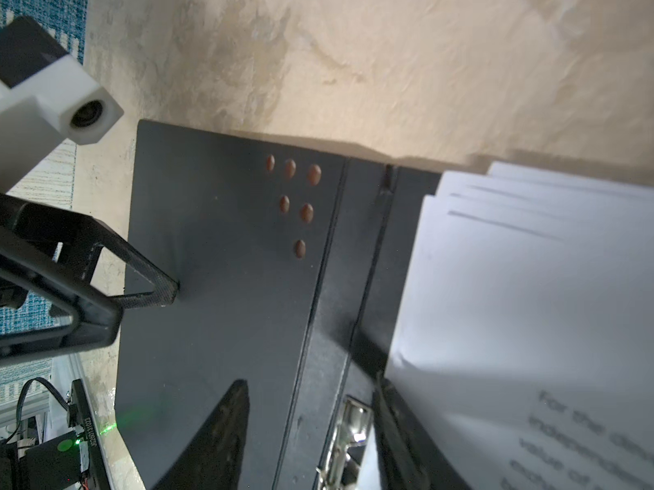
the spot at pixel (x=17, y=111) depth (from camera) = 0.119 m
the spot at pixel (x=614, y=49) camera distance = 0.067 m
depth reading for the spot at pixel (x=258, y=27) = 0.140 m
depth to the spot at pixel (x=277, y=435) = 0.141 m
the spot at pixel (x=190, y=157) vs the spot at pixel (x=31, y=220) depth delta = 0.044 m
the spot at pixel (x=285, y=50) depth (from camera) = 0.129 m
